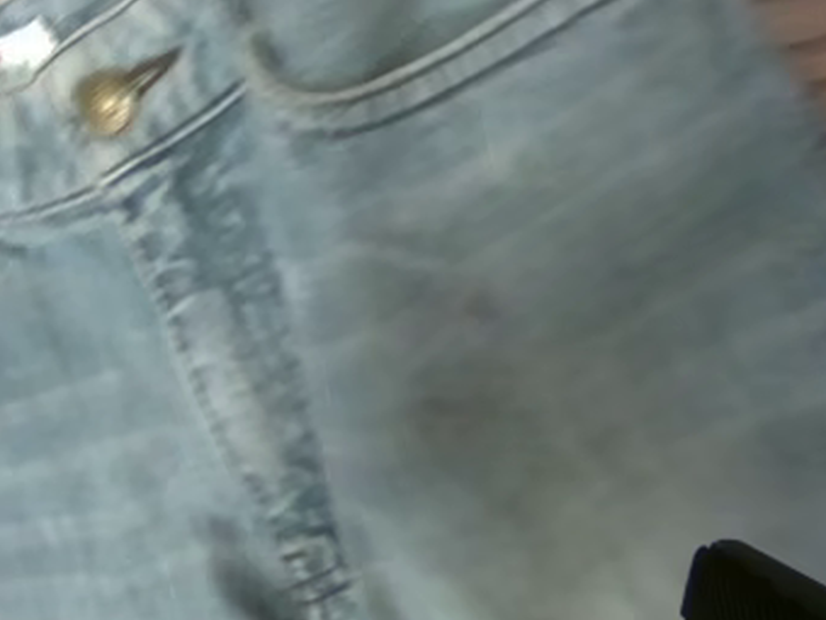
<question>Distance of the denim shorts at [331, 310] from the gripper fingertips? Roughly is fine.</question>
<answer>5 in</answer>
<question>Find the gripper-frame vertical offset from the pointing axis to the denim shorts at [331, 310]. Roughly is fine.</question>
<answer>down by 1 in</answer>
